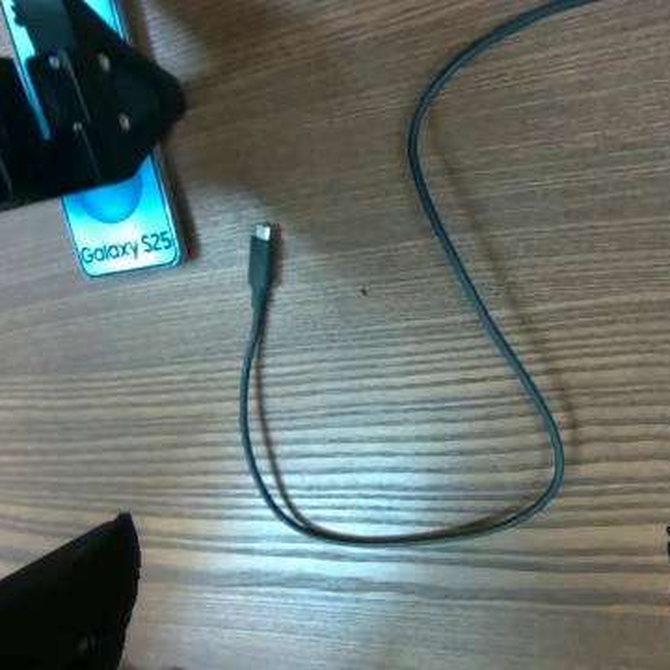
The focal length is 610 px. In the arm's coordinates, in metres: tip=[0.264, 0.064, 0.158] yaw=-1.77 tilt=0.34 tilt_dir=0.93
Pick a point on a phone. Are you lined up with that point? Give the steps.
Phone: pixel (123, 222)
Where the gripper would land: (538, 308)
Error right in the picture ≈ -0.204 m
Error up in the picture ≈ 0.029 m
Picture right, in the arm's axes = (cos(yaw), sin(yaw)) = (cos(-1.77), sin(-1.77)) = (-0.198, -0.980)
Picture up, in the arm's axes = (-sin(yaw), cos(yaw)) = (0.980, -0.198)
Move = error right × picture right + error up × picture up = -0.204 × (-0.198, -0.980) + 0.029 × (0.980, -0.198) = (0.069, 0.194) m
New position = tip + move = (0.264, 0.064) + (0.069, 0.194) = (0.333, 0.258) m
Length of the move = √(0.069² + 0.194²) = 0.206 m
Lined up (within 0.02 m)? 0.206 ≥ 0.02, so no
